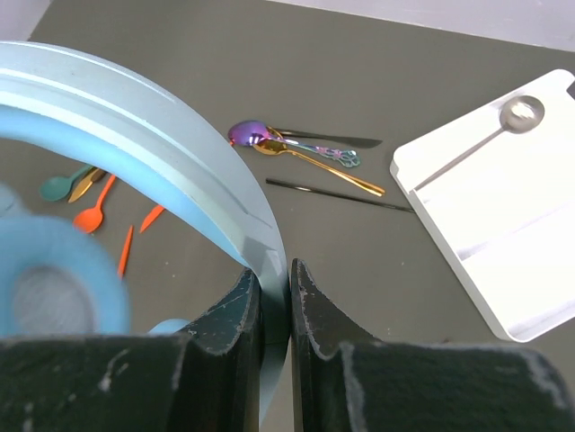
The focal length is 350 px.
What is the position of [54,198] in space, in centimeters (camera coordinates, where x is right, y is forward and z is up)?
(-35.8, 53.4, 3.1)

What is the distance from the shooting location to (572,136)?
0.47 metres

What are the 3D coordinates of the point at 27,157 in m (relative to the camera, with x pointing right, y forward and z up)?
(-0.431, 0.577, 0.101)

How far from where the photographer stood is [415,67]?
533 mm

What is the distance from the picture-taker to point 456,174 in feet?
1.54

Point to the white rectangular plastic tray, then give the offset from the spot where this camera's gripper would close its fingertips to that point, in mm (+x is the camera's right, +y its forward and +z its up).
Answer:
(485,207), offset (262, 306, 35)

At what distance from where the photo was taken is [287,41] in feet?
1.89

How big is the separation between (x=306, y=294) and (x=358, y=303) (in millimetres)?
363

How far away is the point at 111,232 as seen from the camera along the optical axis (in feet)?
1.70

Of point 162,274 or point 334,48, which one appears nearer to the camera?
point 162,274

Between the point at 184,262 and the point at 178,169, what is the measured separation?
0.42m

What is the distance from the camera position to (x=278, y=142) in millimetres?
514

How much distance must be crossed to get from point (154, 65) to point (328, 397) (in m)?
0.67

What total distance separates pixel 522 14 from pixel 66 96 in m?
0.61

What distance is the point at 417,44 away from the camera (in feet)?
1.78

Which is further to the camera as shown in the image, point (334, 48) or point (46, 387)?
point (334, 48)

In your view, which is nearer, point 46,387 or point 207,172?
point 46,387

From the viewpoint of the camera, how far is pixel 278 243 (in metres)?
0.12
